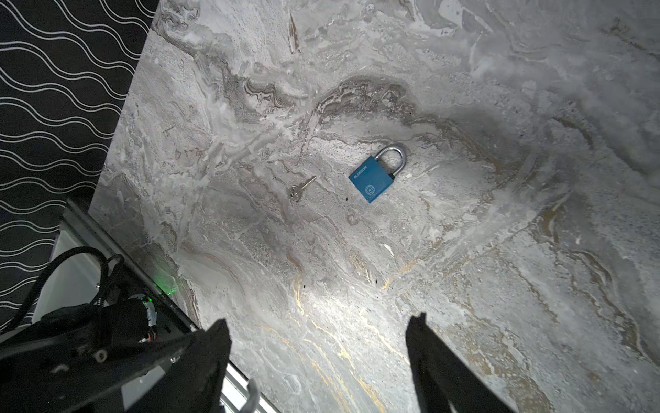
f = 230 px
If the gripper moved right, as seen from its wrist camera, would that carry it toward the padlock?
yes

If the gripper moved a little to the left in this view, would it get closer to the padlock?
no

